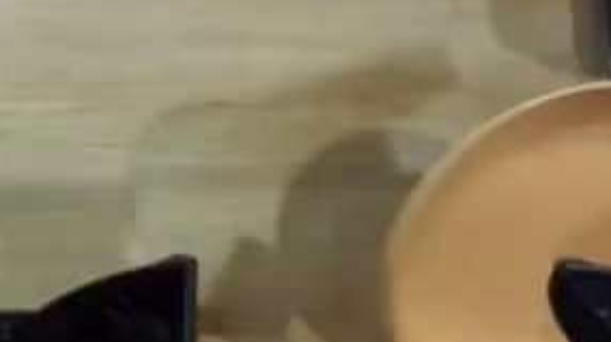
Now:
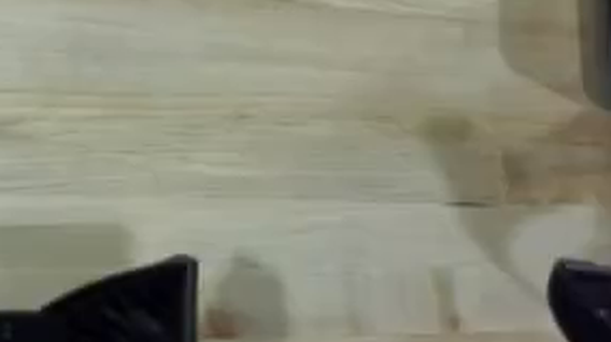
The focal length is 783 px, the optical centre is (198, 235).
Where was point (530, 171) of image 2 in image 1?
hidden
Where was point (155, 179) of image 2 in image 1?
[133, 172]
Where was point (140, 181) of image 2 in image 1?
[118, 175]
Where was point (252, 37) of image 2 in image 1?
[230, 18]
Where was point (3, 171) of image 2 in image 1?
out of view
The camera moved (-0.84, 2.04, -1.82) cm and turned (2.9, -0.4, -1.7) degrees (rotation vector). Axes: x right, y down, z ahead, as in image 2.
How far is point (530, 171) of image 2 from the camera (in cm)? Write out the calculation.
Match in image 1: hidden, so can't triangulate
Depth ~ 57.9 cm
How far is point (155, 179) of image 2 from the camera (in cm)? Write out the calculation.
Match in image 1: (133, 172)
Lens distortion: small
With the camera's turn undone = (133, 172) rotated by (-2.9, 0.4, 1.7) degrees = (140, 210)
Parallax in y = 210 - 179 = 31 px
Pixels from centre = 210 - 235 = -25 px
Depth = (focal length * move down - pixels from centre * move ahead) / parallax = (783 * 2.04 - (-25) * (-1.82)) / 31 = (1597.32 - 45.5) / 31 = 1551.82 / 31 = 50.1 cm
